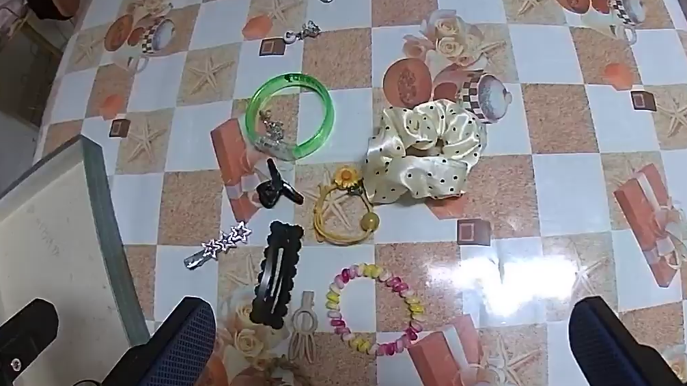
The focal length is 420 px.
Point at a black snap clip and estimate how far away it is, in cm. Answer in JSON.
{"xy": [278, 272], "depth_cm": 30.8}
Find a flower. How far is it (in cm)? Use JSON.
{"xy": [341, 211], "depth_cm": 32.3}
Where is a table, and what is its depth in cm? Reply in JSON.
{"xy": [538, 194], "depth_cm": 31.8}
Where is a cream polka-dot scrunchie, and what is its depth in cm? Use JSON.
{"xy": [425, 149], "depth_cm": 31.3}
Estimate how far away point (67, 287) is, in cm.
30.6
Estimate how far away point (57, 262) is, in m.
0.313
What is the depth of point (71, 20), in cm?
89.8
